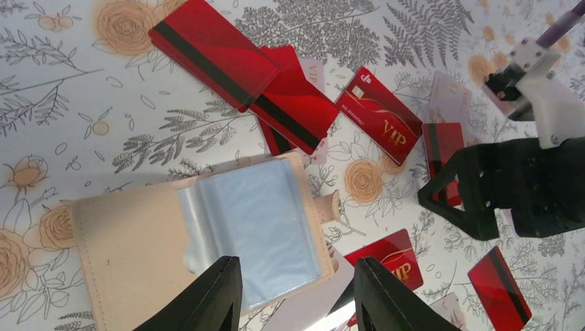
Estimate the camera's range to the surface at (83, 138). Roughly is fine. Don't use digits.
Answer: One hundred ninety-three millimetres
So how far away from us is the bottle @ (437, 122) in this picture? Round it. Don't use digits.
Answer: No bottle in view
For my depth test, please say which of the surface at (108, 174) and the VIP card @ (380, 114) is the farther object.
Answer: The VIP card @ (380, 114)
